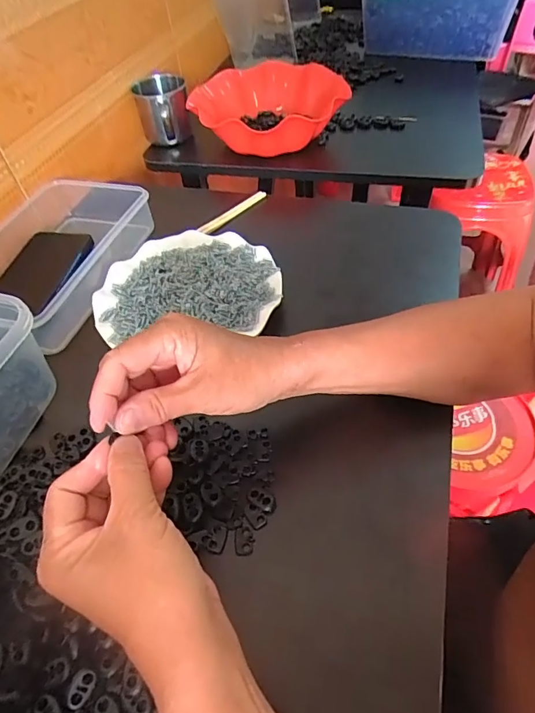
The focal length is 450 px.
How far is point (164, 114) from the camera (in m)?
0.650
